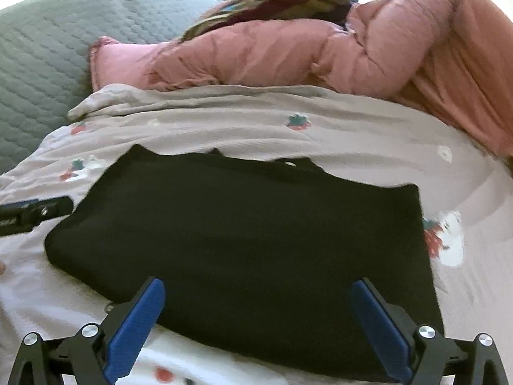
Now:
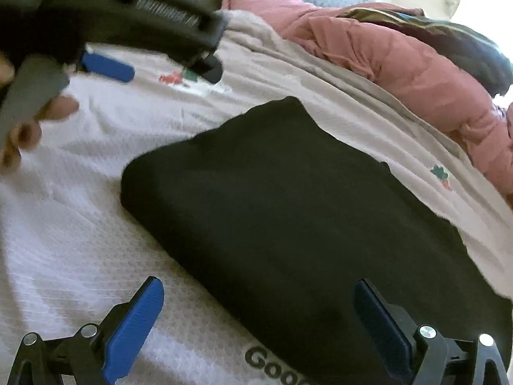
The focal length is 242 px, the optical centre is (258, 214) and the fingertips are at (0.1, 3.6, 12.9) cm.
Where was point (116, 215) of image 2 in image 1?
[52, 270]
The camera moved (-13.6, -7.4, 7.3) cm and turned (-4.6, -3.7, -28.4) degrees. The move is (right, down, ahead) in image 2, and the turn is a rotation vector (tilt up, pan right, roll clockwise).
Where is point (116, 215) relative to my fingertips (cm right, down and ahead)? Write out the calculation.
Match in image 1: (52, 270)
Lens distortion: too large to triangulate
Depth ≈ 13.9 cm
Right of the camera ≈ -9.3 cm
Down from the camera ≈ 0.1 cm
From the fingertips = (right, down, depth) - fingertips = (-9.3, 0.1, 13.9) - (0.1, 3.6, 12.9) = (-9.4, -3.5, 1.0) cm
If I closed now, would that point be between the fingertips? no
